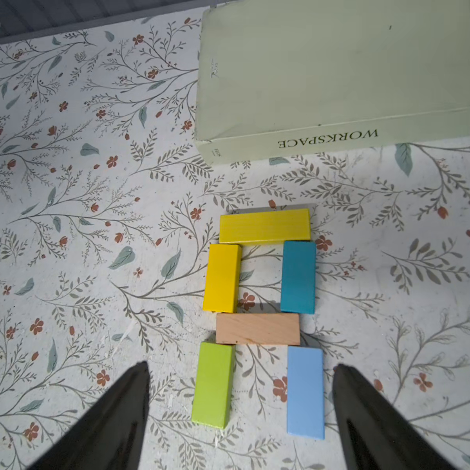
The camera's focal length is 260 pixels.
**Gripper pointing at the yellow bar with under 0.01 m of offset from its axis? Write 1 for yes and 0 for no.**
0

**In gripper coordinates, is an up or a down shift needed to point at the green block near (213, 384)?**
down

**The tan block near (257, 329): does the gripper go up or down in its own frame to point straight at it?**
down

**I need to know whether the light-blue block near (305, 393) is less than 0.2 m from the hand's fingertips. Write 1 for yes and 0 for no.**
1

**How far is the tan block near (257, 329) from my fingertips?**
0.144 m

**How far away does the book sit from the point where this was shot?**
0.259 m

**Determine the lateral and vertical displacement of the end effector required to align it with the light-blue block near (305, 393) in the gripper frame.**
right: 0.049 m, then down: 0.117 m

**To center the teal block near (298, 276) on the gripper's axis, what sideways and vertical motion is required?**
right: 0.047 m, then down: 0.054 m

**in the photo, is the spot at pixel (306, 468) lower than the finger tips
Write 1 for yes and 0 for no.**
1

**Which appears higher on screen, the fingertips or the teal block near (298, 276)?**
the teal block near (298, 276)

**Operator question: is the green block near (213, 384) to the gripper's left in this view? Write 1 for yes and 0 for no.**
1

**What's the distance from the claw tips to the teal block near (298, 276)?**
0.154 m

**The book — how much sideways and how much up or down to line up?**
right: 0.091 m, then up: 0.105 m

